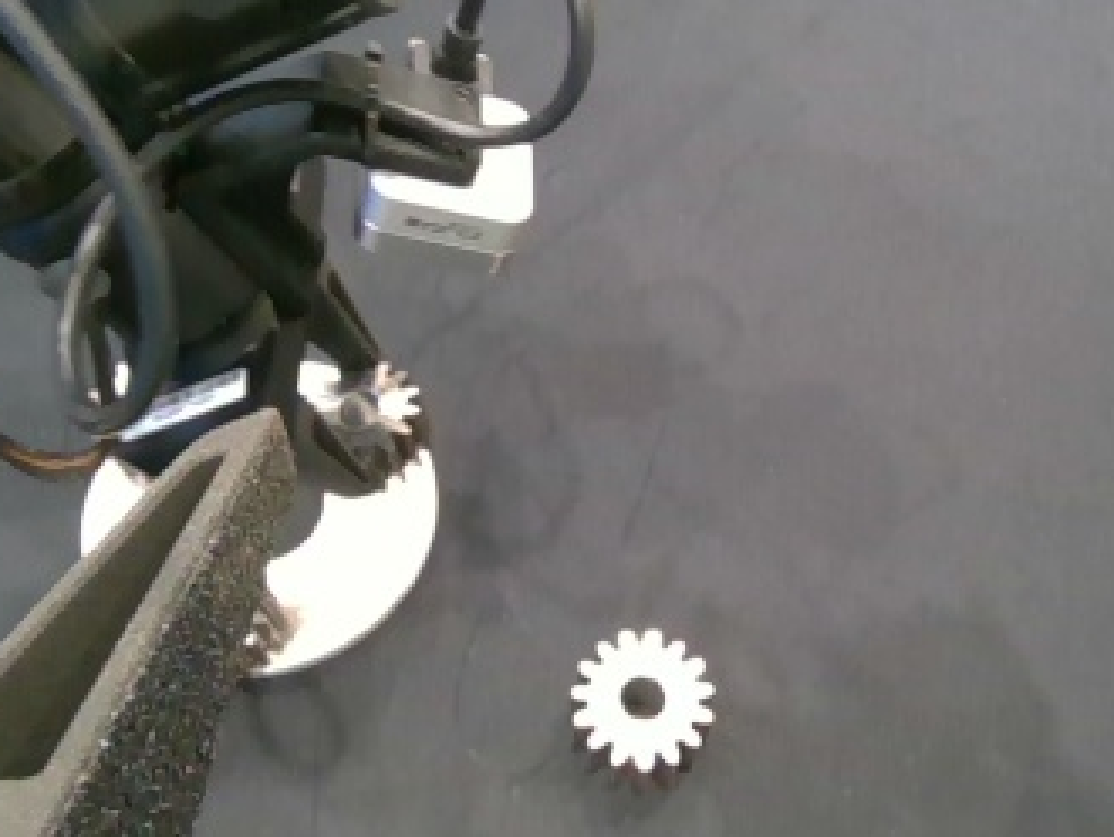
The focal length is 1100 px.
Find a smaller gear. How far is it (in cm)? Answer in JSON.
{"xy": [639, 696], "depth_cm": 40.2}
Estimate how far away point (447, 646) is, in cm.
41.4
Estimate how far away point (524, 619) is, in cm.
42.0
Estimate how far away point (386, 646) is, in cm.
41.4
